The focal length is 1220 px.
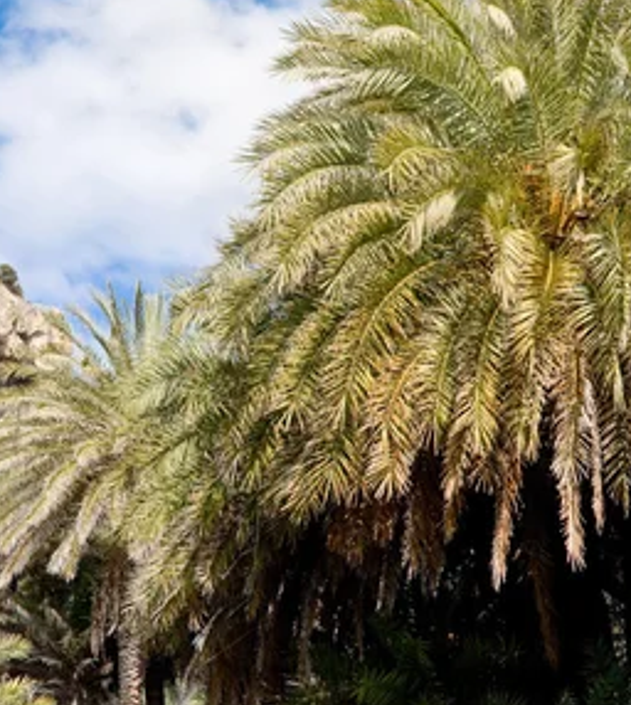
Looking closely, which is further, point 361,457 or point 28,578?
point 28,578

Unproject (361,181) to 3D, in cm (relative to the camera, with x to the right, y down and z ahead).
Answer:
(43, -161, 1144)

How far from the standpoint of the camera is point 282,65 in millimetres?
13089

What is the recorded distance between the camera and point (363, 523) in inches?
453

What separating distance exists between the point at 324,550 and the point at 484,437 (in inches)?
190

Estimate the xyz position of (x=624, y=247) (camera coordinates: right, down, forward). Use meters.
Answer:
(2.58, -0.88, 9.99)

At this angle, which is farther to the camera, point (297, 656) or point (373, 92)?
point (297, 656)

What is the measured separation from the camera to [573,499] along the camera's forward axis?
10.0m

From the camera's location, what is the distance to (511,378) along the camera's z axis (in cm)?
1011

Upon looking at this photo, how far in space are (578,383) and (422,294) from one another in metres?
1.73

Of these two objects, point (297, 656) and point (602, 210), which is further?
point (297, 656)

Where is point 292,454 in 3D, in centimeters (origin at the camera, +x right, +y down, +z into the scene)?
(-22, 99, 1181)

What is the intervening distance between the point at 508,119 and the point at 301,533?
538 cm

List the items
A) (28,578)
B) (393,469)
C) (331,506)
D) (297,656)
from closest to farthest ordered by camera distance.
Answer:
(393,469), (331,506), (297,656), (28,578)

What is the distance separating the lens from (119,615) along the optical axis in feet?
76.7

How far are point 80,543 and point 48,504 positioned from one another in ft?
2.89

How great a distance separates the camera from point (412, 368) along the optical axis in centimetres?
1021

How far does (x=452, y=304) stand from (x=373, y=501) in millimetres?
2014

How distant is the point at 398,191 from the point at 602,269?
6.44ft

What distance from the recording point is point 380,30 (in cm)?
1112

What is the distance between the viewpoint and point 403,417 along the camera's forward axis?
1009cm

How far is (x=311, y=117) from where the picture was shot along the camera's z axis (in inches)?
491

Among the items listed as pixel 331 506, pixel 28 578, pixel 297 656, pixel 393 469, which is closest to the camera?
pixel 393 469
